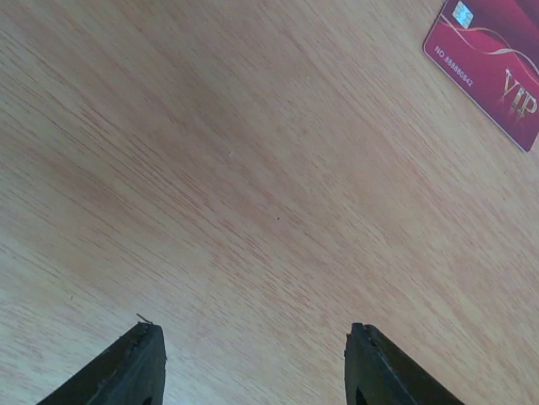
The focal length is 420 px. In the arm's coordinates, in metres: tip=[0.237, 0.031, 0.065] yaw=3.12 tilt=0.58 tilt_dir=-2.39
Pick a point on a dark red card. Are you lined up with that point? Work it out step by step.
Dark red card: at (484, 42)
Spot straight below the gripper: (186, 284)
Gap right in the image: about 0.141 m
Gap up in the image: about 0.103 m
Image right, in the arm's axes = (cos(yaw), sin(yaw)) = (cos(3.12), sin(3.12)) = (-1.000, 0.022)
Image up, in the arm's axes = (-sin(yaw), cos(yaw)) = (-0.022, -1.000)
Move = gap right * image right + gap up * image up = 0.141 * (-1.000, 0.022) + 0.103 * (-0.022, -1.000) = (-0.143, -0.100) m
New position = tip + move = (0.237, 0.031) + (-0.143, -0.100) = (0.094, -0.069) m
Distance to move = sqrt((-0.143)^2 + (-0.100)^2) = 0.174 m
Lined up (within 0.02 m)? 0.174 >= 0.02, so no
